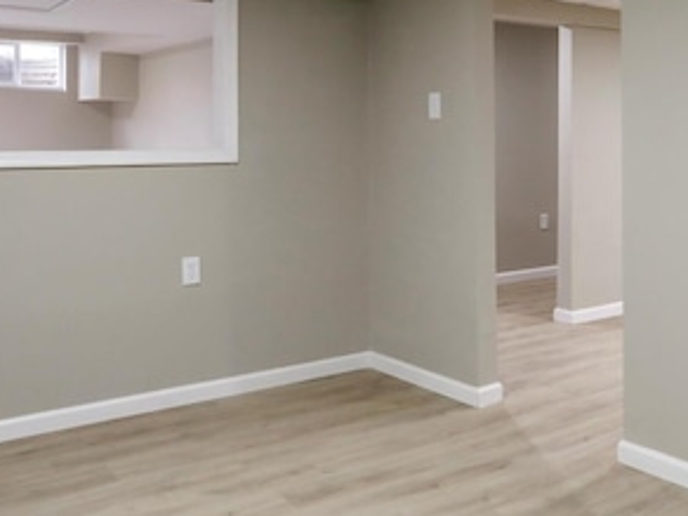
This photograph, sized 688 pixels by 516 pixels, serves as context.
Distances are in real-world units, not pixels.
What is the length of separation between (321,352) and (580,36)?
273cm

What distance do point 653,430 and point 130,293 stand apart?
7.79ft

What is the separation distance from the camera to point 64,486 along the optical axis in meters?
3.31

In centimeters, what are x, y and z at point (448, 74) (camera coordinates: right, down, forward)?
(51, -89, 387)

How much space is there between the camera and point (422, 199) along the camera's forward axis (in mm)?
4166

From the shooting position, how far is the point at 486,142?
12.4 feet

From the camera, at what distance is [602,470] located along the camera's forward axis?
3.14 meters

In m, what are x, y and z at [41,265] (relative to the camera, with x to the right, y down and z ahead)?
(-1.27, 0.01, 3.81)

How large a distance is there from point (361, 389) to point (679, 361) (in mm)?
1793

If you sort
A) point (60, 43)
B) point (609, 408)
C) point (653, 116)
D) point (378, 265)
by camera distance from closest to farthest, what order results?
point (653, 116) < point (609, 408) < point (378, 265) < point (60, 43)

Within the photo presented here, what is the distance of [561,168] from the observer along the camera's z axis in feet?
17.9

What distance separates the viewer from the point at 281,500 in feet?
10.1

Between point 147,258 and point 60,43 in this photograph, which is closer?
point 147,258

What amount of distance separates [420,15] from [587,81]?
1859 mm

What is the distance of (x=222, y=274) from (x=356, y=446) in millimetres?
1170

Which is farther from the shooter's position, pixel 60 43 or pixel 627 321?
pixel 60 43

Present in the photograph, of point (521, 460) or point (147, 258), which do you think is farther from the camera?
point (147, 258)

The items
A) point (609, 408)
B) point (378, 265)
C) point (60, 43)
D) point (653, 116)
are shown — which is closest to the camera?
point (653, 116)

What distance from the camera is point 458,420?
3.77 metres

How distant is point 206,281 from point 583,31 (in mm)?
3010

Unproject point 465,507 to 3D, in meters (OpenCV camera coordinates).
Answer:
(0.43, 0.84, 2.92)

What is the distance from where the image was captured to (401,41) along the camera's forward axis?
418 cm

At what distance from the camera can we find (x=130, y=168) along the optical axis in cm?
395
